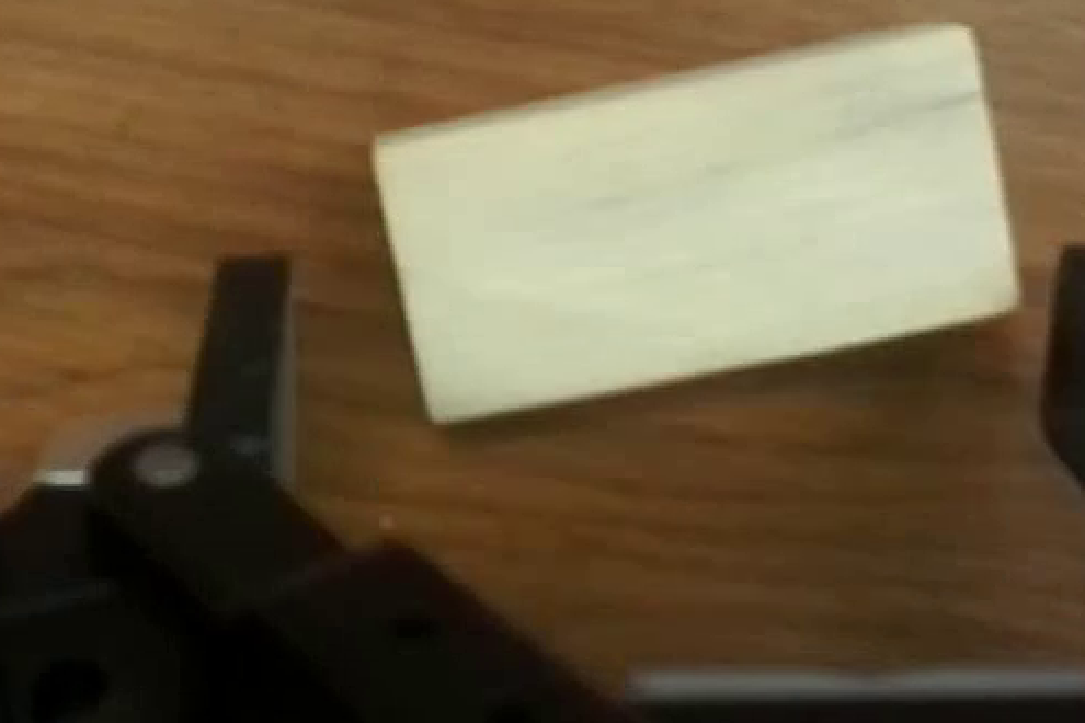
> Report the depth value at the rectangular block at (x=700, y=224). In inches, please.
It's about 6.5 in away.
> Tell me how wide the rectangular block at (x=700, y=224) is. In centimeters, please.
Close to 3.1 cm.
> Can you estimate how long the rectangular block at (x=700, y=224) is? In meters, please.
Around 0.063 m long.
